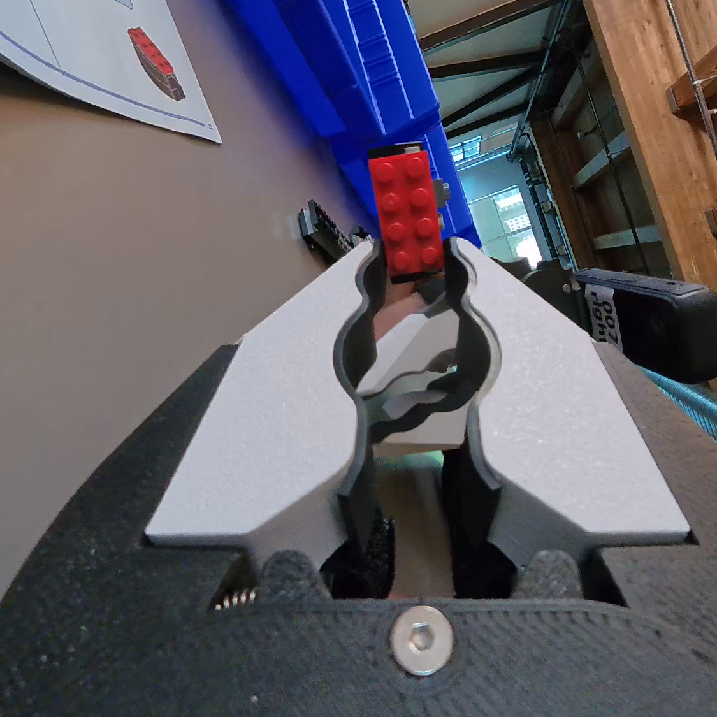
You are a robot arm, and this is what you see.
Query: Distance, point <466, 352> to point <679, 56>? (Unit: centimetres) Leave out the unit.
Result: 564.0
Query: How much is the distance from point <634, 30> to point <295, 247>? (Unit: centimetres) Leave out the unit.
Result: 558.1
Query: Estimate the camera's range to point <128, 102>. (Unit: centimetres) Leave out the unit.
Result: 16.7
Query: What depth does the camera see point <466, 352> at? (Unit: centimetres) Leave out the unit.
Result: 10.5
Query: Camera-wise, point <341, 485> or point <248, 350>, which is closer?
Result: point <341, 485>
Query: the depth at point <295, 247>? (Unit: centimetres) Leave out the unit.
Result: 28.1
